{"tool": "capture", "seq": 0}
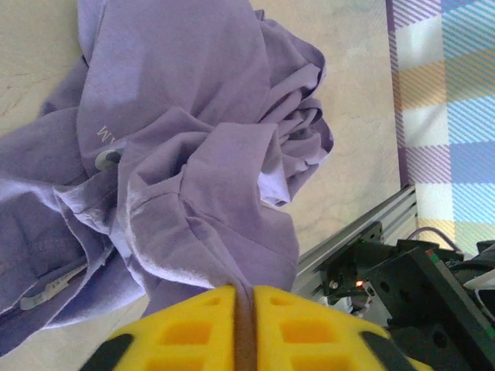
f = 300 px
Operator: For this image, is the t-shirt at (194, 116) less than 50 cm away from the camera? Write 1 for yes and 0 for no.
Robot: 1
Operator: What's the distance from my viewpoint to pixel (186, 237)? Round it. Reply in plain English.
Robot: Pixel (186, 237) sits about 12 cm away.
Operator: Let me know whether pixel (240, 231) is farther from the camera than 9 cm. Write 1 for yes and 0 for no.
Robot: 1
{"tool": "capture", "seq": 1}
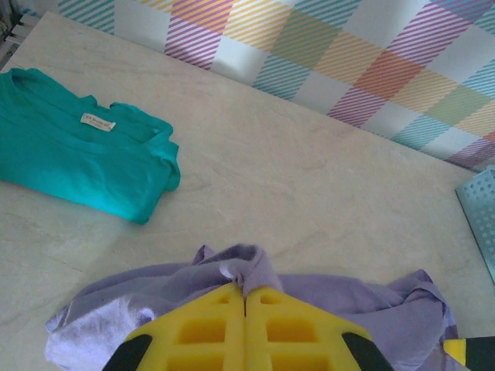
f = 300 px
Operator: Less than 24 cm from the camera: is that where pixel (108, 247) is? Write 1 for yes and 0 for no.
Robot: 0
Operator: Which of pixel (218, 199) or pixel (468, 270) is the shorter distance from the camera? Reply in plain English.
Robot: Pixel (218, 199) is in front.
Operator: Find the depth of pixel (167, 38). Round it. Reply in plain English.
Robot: 52 cm.
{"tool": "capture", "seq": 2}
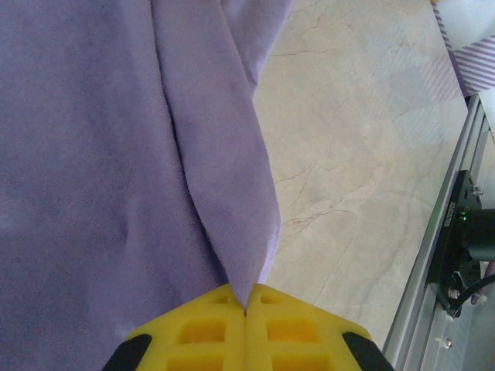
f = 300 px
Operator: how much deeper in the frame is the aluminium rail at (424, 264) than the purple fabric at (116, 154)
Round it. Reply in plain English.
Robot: About 18 cm.
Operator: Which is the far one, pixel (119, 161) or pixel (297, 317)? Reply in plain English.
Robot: Looks like pixel (119, 161).
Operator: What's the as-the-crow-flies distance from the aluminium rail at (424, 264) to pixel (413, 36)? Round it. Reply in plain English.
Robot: Approximately 28 cm.
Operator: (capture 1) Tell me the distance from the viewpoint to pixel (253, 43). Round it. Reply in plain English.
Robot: I'd estimate 52 cm.
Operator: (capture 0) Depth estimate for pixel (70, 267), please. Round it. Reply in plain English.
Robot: 21 cm.
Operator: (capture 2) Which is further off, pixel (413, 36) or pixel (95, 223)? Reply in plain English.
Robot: Pixel (413, 36) is further.
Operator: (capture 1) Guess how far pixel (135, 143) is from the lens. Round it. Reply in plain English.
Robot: The depth is 40 cm.
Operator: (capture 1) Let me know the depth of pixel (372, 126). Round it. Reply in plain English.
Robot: The depth is 67 cm.
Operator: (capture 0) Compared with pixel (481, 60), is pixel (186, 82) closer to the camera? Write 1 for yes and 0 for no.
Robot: 1
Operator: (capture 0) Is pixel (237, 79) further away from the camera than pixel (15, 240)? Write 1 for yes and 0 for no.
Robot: 1
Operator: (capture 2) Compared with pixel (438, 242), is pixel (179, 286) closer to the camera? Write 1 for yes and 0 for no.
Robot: 1
